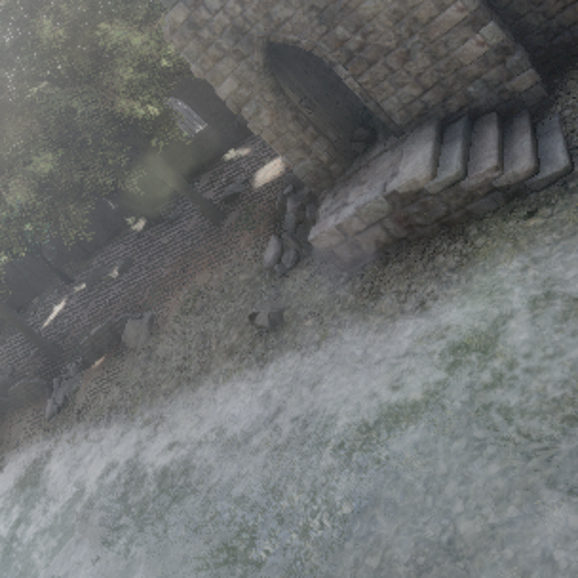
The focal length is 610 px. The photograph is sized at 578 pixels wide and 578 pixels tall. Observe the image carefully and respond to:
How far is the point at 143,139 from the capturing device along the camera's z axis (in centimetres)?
1991

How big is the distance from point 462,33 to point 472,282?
529 cm

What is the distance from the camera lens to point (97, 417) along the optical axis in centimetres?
1978

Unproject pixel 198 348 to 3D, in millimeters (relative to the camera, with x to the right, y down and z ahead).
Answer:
(-2692, 1640, 17669)

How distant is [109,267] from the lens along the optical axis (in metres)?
30.8

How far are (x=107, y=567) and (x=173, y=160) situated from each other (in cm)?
2373

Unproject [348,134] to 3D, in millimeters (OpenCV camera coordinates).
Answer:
(1530, -4199, 16085)

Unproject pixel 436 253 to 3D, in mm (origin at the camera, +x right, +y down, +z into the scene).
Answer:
(3032, -818, 13201)

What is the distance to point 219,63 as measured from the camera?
14.5 meters

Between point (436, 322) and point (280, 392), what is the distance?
3987mm

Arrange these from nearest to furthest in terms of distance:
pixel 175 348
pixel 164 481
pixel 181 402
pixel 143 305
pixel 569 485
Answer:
pixel 569 485, pixel 164 481, pixel 181 402, pixel 175 348, pixel 143 305

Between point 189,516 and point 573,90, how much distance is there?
40.5 feet

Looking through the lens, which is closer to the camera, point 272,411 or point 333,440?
point 333,440

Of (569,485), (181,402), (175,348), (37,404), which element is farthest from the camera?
(37,404)

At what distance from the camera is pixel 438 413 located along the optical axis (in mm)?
10985

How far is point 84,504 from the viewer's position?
17.4m

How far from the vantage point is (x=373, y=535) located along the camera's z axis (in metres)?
10.4

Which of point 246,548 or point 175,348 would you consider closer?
point 246,548

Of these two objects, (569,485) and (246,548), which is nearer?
(569,485)

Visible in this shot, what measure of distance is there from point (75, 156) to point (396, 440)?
46.6 ft

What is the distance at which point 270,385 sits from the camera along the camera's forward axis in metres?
14.6

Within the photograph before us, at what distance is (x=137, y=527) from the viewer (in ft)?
49.3

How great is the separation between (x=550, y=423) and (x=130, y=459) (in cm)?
1142
